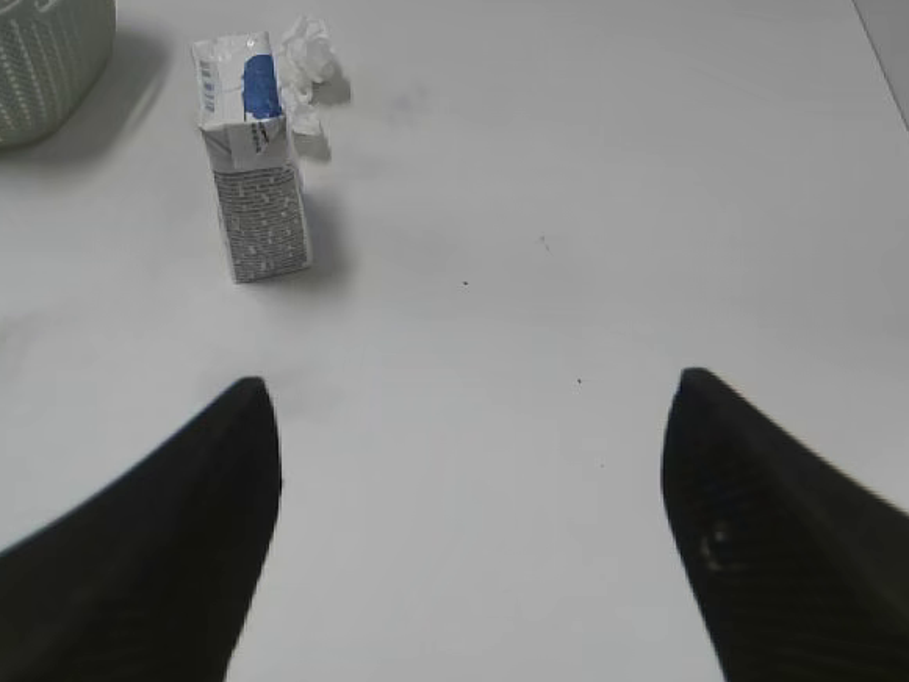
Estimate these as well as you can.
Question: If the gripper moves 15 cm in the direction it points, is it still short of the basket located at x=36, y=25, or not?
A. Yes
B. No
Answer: A

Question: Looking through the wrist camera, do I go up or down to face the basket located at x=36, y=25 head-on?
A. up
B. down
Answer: A

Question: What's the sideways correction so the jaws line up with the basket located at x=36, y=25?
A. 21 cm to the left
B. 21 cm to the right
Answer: A

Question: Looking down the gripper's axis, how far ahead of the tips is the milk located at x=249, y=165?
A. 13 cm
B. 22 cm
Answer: B

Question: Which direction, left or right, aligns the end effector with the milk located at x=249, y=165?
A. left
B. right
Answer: A

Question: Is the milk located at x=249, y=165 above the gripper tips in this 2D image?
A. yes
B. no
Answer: A

